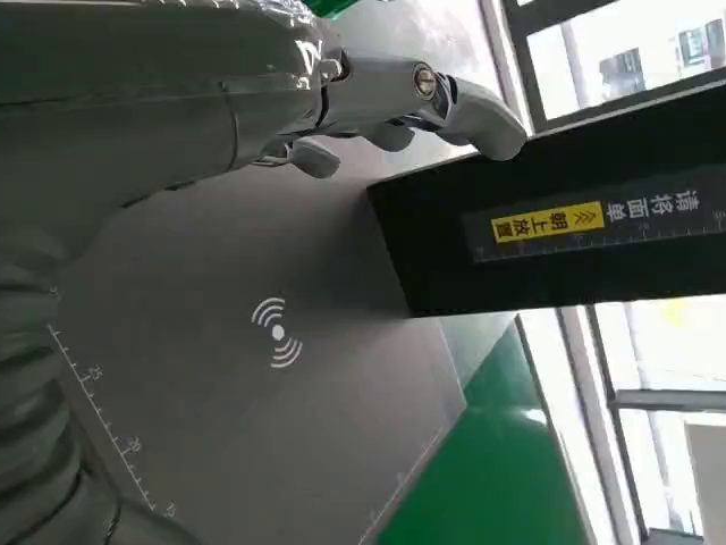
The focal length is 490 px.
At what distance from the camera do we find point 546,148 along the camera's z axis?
1.189ft

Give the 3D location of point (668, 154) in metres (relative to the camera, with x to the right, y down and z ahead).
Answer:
(0.209, -0.080, 0.314)

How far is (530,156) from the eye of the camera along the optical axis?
0.372m

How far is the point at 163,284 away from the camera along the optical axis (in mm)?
308

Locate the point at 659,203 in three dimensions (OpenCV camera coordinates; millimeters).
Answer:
(211, -49, 328)

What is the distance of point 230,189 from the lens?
14.15 inches

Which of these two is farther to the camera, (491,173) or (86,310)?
(491,173)

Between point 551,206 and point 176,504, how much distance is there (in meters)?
0.331

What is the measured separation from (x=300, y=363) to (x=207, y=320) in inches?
3.43

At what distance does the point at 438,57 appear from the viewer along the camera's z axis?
2.248 ft

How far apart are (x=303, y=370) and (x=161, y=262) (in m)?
0.136

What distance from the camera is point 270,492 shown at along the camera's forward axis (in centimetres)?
34.2

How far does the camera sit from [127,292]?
29.0cm

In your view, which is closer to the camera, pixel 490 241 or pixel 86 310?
pixel 86 310

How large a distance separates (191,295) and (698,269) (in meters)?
0.349

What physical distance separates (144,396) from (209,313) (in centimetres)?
6.5

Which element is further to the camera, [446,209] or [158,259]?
[446,209]

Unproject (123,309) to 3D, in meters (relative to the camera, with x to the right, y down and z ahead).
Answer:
(-0.135, 0.021, 0.286)

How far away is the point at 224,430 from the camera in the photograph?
322 millimetres

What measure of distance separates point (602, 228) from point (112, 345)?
0.338 m

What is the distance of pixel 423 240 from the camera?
461 mm
